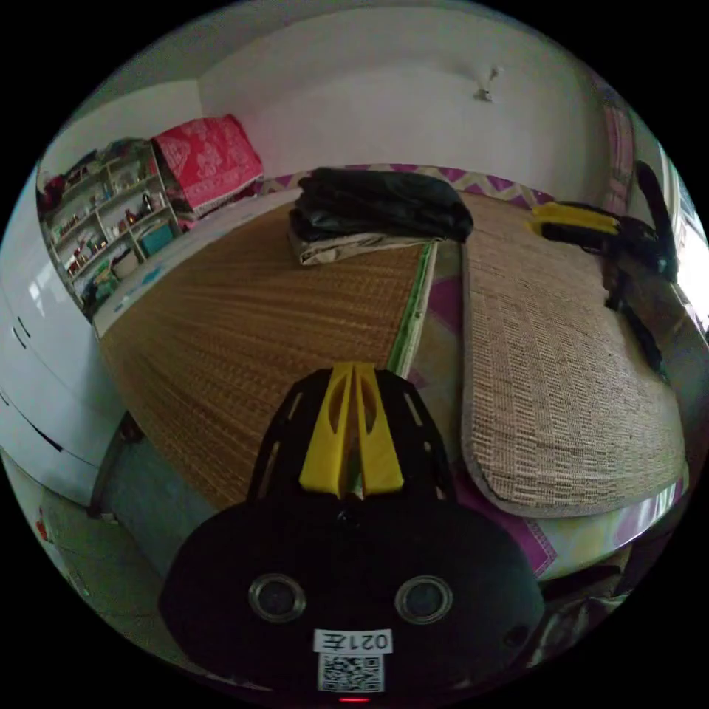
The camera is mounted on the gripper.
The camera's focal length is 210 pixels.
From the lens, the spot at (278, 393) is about 29.4 centimetres away.
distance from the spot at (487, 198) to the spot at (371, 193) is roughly 169.0 centimetres
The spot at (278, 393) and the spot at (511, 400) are 35.2 centimetres apart.
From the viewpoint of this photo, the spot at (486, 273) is 47.2 centimetres away.
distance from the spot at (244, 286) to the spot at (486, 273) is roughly 65.3 centimetres
